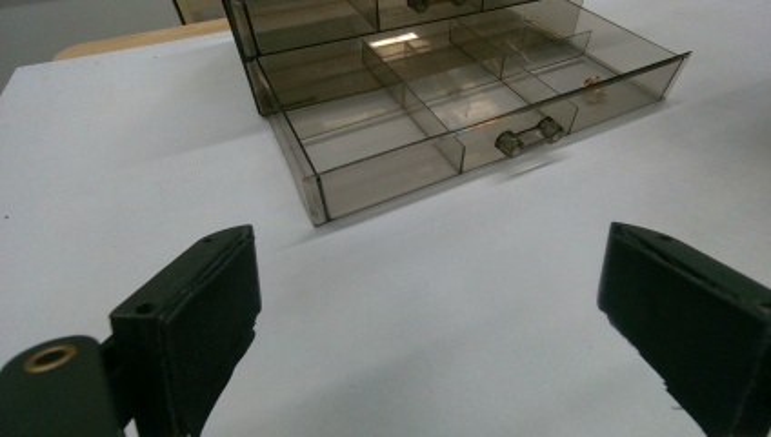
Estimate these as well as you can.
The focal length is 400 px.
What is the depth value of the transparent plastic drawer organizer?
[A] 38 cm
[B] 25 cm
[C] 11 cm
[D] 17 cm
B

